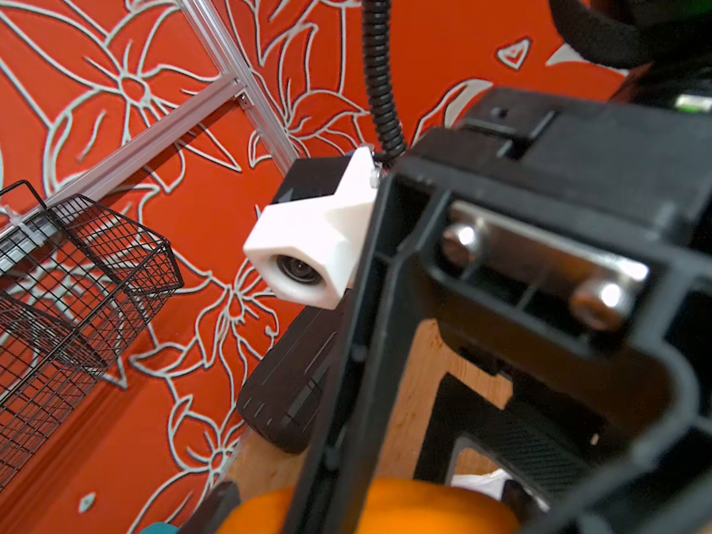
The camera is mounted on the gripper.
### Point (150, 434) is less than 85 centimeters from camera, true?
yes

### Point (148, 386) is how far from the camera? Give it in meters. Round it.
0.54 meters

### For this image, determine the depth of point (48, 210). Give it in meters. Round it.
0.43 meters

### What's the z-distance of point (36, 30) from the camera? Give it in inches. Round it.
19 inches

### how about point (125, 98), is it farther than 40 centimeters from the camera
yes

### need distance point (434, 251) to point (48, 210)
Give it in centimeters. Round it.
51 centimeters

